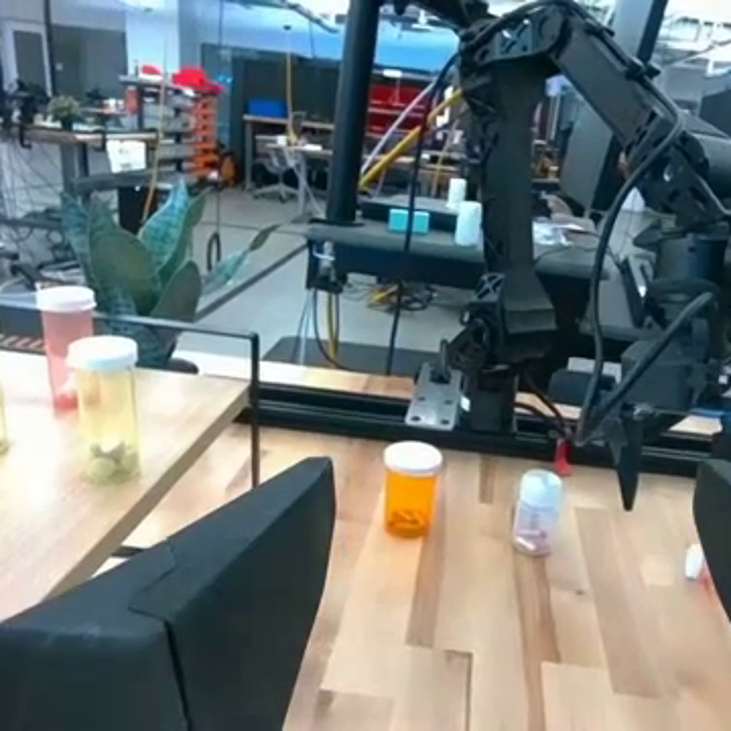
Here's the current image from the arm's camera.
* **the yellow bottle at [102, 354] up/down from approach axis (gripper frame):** 3.2 cm down.
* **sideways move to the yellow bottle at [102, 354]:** 16.1 cm to the left.
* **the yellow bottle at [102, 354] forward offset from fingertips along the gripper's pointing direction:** 16.5 cm.
